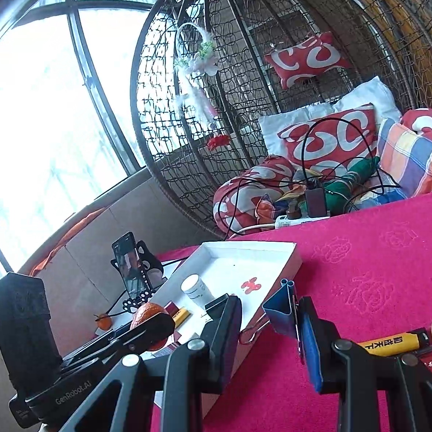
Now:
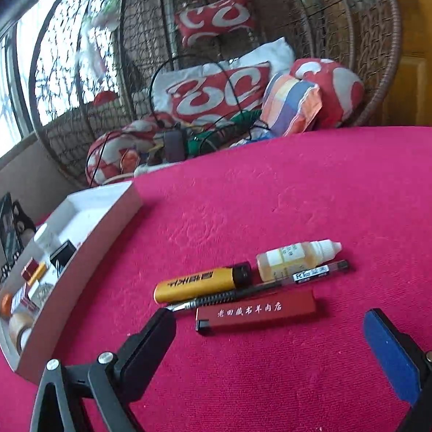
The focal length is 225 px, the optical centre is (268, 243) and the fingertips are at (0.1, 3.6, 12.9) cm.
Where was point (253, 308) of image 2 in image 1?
out of view
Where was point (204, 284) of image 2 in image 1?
[398, 346]
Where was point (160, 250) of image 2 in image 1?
[341, 313]
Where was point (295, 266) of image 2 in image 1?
out of view
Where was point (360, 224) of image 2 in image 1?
out of view
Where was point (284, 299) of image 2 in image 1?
out of view
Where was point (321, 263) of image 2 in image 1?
out of view
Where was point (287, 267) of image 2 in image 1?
out of view
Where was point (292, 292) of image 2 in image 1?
out of view
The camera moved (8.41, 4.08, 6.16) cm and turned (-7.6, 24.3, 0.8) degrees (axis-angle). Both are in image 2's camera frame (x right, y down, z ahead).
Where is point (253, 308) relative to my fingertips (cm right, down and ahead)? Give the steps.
Match in image 1: out of view, so can't triangulate
Estimated depth ~ 13.6 cm
Right of the camera = (x - centre x) * depth / focal length = (253 - 268) * 13.6 / 225 = -0.9 cm
Down from the camera = (y - centre y) * depth / focal length = (308 - 243) * 13.6 / 225 = 3.9 cm
From the fingertips = (right, down, depth) - fingertips = (-0.9, 3.9, 13.6) - (0.1, 3.6, 12.9) = (-1.0, 0.3, 0.7) cm
Would the fingertips close on that exact spot? maybe
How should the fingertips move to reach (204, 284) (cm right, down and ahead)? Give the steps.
Match in image 1: (398, 346)
Lens distortion: too large to triangulate
Estimated depth ~ 15.1 cm
Right of the camera ~ -4.5 cm
Down from the camera ~ 2.8 cm
From the fingertips = (right, down, depth) - fingertips = (-4.5, 2.8, 15.1) - (0.1, 3.6, 12.9) = (-4.6, -0.8, 2.2) cm
Would the fingertips close on that exact spot? no
